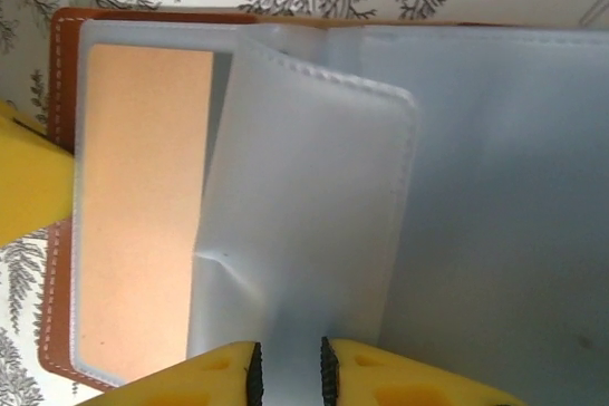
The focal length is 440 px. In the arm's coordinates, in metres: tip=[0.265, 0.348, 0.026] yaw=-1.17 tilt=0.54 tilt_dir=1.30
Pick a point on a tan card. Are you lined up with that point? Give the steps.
Tan card: at (144, 205)
Where the gripper would land: (299, 351)
Error right in the image ~ -0.039 m
Error up in the image ~ 0.032 m
Image right, in the arm's axes = (cos(yaw), sin(yaw)) = (cos(-1.17), sin(-1.17)) = (0.390, -0.921)
Image up, in the arm's axes = (-sin(yaw), cos(yaw)) = (0.921, 0.390)
Move = error right * image right + error up * image up = -0.039 * (0.390, -0.921) + 0.032 * (0.921, 0.390) = (0.014, 0.048) m
Target = tip + move = (0.265, 0.348) + (0.014, 0.048) = (0.279, 0.396) m
Length of the move = sqrt(0.014**2 + 0.048**2) = 0.050 m
Lined up (within 0.02 m)? 0.050 >= 0.02, so no
